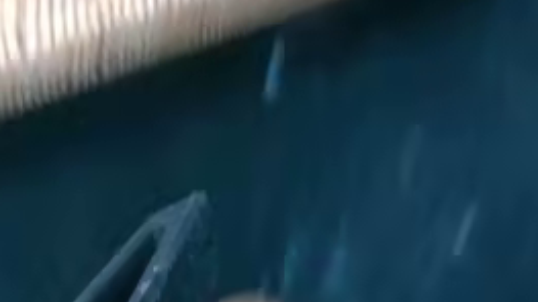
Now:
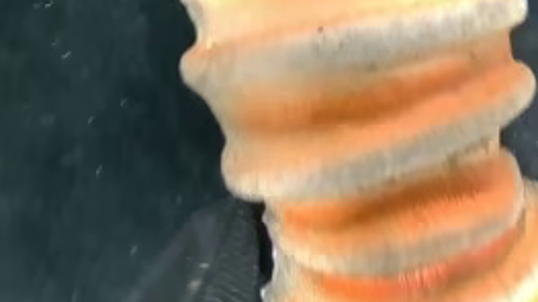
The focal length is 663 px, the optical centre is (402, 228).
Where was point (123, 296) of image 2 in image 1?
[505, 200]
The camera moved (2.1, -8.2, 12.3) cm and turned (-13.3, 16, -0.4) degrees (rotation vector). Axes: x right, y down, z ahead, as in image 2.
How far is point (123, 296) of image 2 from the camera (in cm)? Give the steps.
In image 1: (505, 200)
Lens distortion: small
Corrected for the turn = (505, 200) rotated by (13.3, -16, 0.4) degrees = (319, 41)
Disparity in y = 41 - 296 = -255 px
Pixels from centre = 41 - 228 = -187 px
Depth = (focal length × move down - pixels from centre × move ahead) / disparity = (663 × (-8.2) - (-187) × 12.3) / (-255) = (-5436.6 - (-2300.1)) / (-255) = -3136.5 / (-255) = 12.3 cm
